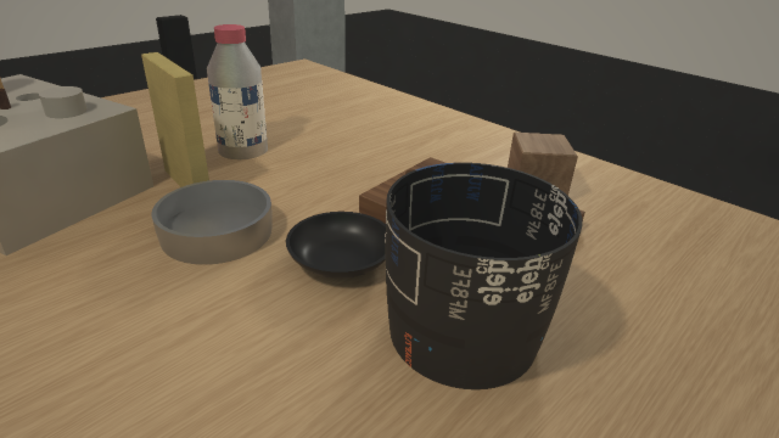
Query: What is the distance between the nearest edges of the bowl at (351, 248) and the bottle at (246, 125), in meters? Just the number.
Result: 0.174
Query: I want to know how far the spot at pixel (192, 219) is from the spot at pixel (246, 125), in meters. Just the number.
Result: 0.145
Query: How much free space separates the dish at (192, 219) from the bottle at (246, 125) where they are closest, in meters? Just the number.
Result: 0.101
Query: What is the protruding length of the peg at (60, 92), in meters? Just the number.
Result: 0.018
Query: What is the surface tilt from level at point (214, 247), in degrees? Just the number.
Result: 88
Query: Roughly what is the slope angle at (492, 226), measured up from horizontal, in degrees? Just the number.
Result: 87
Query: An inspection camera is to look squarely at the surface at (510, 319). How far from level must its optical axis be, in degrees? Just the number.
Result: 3
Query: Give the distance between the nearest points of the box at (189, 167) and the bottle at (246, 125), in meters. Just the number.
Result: 0.048
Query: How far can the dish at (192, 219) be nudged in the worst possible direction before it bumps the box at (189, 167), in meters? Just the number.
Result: 0.008
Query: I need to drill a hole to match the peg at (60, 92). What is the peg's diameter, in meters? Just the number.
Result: 0.032
